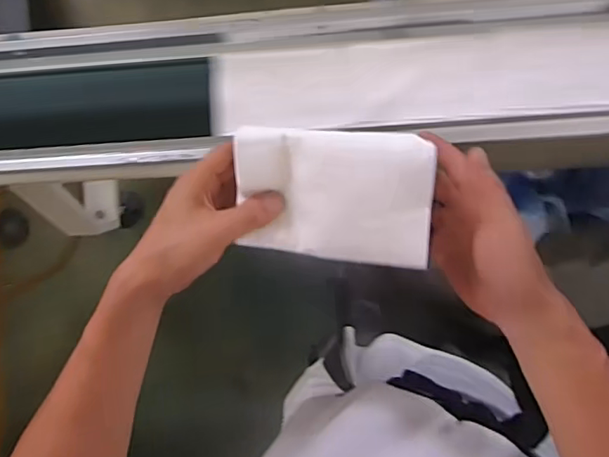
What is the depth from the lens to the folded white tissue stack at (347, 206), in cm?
39.3
